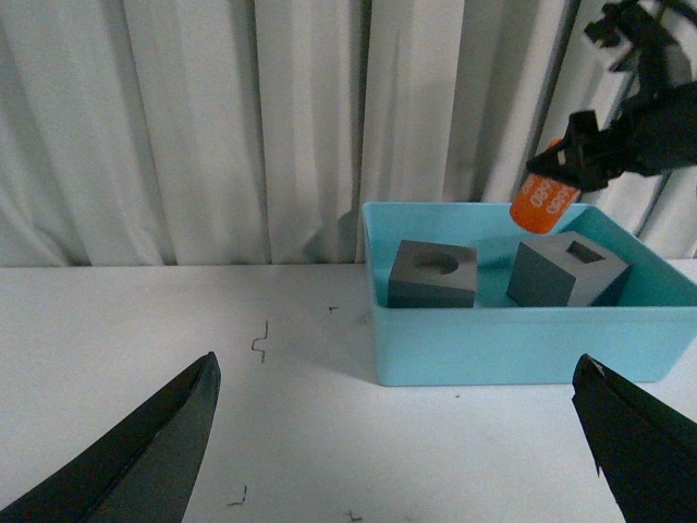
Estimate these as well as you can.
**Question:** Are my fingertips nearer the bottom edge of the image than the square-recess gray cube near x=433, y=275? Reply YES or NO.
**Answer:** YES.

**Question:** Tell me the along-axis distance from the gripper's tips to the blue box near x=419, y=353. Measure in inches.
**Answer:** 9.3 inches.

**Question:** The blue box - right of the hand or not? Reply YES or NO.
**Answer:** YES.

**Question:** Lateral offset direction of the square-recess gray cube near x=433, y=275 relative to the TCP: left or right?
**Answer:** Right.

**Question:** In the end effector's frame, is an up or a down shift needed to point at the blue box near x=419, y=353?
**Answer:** Down.

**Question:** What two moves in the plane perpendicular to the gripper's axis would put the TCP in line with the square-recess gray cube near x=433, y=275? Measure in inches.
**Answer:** 3.1 inches to the right; 6.2 inches down.

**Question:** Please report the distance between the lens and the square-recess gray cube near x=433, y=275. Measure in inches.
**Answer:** 17.4 inches.

